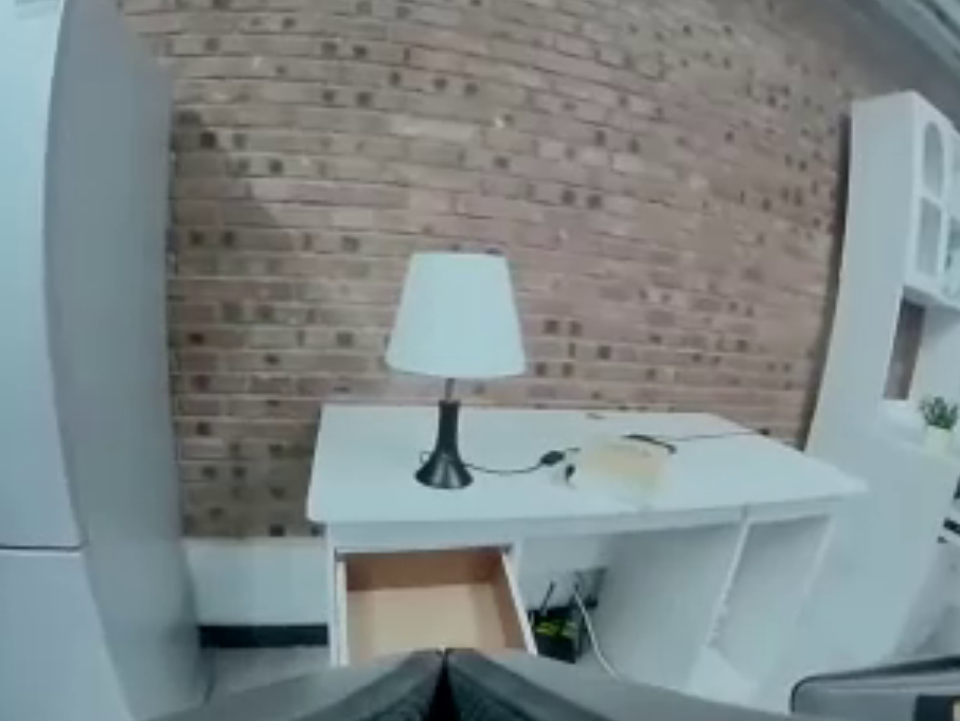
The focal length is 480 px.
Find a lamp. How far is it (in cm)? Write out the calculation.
Location: (456, 322)
Opposite edges: (417, 374), (524, 356)
Span in the image = √((524 − 417)² + (374 − 356)²) = 109 px
Actual span ≈ 15.6 cm
Distance = focal length × actual span / span in the image = 480 × 15.6 / 109 = 68.7 cm
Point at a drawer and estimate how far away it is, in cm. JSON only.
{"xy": [392, 598], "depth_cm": 83.6}
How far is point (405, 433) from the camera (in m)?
1.035
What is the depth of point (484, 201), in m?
1.144
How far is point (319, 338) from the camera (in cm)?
116.0
